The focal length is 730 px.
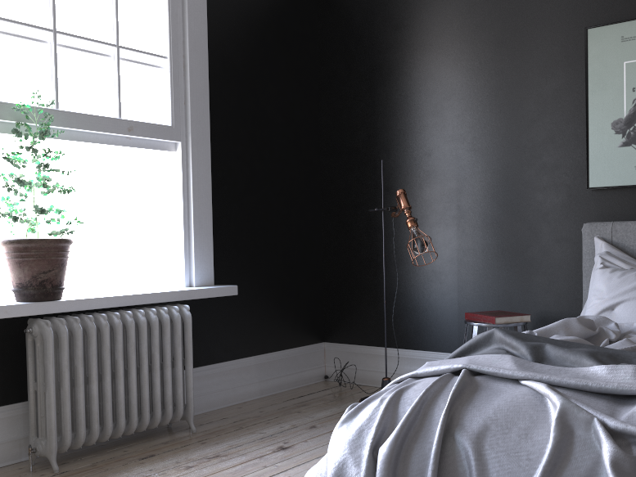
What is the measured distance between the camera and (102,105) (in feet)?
14.9

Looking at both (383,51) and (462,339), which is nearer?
(462,339)

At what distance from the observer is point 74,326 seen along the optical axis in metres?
4.04

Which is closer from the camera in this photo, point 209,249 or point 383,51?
point 209,249

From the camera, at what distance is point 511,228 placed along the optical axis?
5.20 metres

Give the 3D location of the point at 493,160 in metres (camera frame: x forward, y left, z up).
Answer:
(5.29, -1.28, 0.57)

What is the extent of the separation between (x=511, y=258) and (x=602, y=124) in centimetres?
111

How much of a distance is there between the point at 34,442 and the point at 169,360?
0.89m

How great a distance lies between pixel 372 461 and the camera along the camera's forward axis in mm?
2486

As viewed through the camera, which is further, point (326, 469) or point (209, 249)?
point (209, 249)

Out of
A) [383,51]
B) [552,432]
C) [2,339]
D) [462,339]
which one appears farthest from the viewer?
[383,51]

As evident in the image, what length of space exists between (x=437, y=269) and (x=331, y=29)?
7.40ft

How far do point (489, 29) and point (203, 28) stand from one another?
2049 mm

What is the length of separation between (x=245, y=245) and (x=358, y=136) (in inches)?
53.2

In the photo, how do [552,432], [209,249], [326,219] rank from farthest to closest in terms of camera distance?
[326,219] → [209,249] → [552,432]

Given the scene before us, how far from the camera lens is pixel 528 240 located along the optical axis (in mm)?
5121

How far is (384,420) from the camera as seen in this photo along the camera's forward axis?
104 inches

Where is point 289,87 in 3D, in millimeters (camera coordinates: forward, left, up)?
(6021, 233, 1241)

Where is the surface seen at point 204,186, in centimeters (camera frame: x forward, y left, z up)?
(510, 79, 36)

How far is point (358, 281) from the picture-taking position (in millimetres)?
6074

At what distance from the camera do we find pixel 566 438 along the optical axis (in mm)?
2232

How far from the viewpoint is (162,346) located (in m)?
4.52

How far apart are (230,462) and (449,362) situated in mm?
1595
